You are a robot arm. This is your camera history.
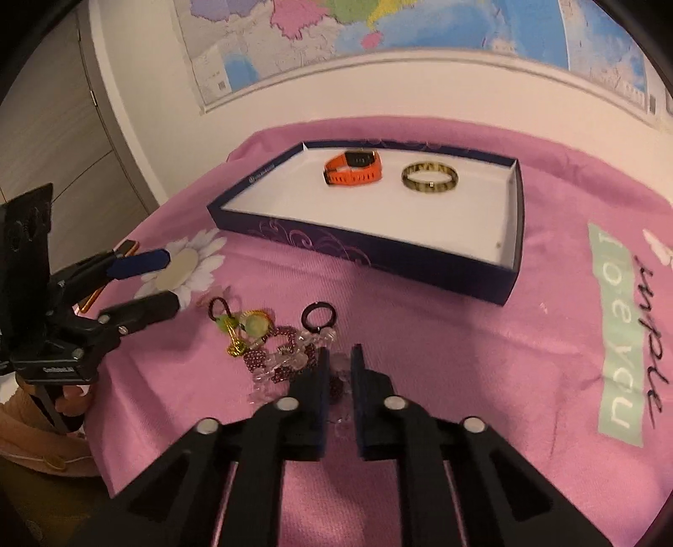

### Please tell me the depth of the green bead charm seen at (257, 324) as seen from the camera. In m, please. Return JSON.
{"result_m": 0.159}

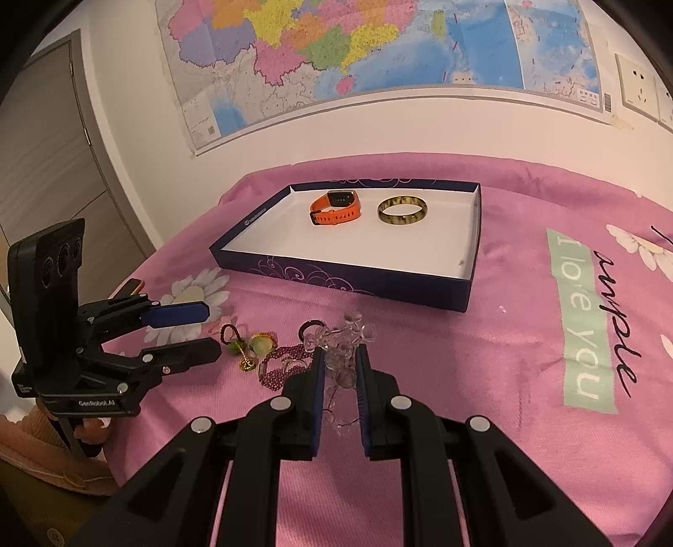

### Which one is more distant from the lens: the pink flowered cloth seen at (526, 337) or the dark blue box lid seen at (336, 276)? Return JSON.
{"result": "dark blue box lid"}

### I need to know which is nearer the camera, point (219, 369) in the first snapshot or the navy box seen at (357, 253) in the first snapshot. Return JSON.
{"result": "point (219, 369) in the first snapshot"}

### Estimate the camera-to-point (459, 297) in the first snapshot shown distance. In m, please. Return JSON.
{"result_m": 0.148}

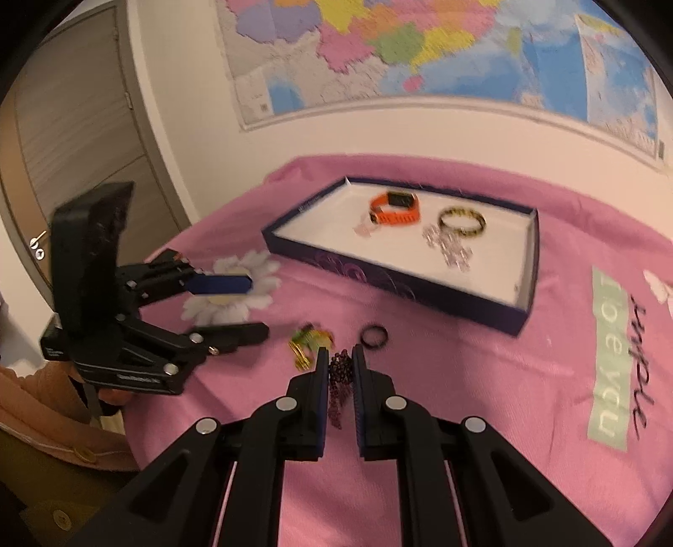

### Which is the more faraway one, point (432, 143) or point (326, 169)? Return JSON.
{"result": "point (326, 169)"}

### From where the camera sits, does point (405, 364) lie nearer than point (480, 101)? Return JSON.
{"result": true}

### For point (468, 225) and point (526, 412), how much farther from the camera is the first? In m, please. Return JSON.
{"result_m": 0.160}

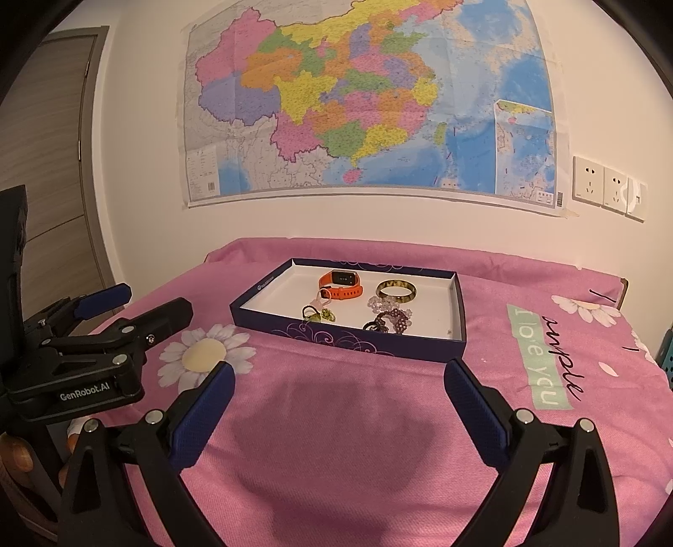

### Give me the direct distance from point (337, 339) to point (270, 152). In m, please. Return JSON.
{"result_m": 0.447}

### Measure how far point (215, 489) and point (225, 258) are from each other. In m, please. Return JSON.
{"result_m": 0.577}

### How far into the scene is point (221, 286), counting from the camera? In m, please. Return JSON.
{"result_m": 0.462}

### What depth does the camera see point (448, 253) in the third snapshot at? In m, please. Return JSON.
{"result_m": 0.254}

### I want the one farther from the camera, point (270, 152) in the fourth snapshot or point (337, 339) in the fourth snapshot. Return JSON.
{"result": "point (270, 152) in the fourth snapshot"}

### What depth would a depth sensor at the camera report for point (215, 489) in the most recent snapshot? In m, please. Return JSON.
{"result_m": 0.136}

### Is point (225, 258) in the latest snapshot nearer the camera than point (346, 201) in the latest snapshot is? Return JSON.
{"result": false}

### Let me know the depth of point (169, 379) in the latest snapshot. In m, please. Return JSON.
{"result_m": 0.241}

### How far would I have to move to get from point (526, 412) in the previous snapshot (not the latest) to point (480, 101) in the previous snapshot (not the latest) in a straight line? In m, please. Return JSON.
{"result_m": 0.393}

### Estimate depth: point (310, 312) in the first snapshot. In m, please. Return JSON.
{"result_m": 0.167}

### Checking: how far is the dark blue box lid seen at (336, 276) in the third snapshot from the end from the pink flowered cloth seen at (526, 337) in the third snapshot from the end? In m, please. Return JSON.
{"result_m": 0.158}

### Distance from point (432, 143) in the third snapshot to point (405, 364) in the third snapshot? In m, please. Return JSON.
{"result_m": 0.366}

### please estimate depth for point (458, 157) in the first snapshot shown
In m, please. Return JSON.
{"result_m": 0.241}

